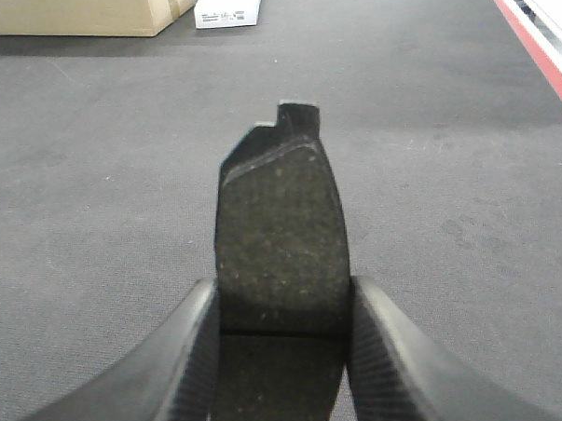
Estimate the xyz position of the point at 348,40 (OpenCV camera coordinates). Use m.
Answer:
(0.138, -0.351, 0.941)

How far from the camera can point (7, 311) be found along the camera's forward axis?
0.400 m

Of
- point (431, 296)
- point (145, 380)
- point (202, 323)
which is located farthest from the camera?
point (431, 296)

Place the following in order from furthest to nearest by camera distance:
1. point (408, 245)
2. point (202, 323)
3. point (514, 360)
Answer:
1. point (408, 245)
2. point (514, 360)
3. point (202, 323)

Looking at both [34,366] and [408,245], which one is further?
[408,245]

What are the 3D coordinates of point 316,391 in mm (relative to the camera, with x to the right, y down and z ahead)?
(9, 47, 122)

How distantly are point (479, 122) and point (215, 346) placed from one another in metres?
0.621

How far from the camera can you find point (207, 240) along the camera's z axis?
17.96 inches

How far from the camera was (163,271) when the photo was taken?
16.93 inches

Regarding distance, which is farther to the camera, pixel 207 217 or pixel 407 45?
pixel 407 45

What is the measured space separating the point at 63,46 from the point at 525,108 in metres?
0.821

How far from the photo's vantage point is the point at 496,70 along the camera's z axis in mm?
770

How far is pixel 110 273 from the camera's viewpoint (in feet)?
1.414

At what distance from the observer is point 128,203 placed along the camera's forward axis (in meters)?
0.516

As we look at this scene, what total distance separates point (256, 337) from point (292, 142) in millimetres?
49

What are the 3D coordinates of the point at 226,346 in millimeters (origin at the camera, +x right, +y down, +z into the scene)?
(-14, 35, 122)

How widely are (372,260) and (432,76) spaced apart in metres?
0.454

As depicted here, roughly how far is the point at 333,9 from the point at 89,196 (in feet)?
2.669

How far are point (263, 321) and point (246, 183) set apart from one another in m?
0.035

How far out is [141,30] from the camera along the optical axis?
0.901 meters

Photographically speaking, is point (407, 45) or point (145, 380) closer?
point (145, 380)

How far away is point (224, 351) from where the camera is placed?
124 mm

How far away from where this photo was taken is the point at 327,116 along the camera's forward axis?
69.4cm
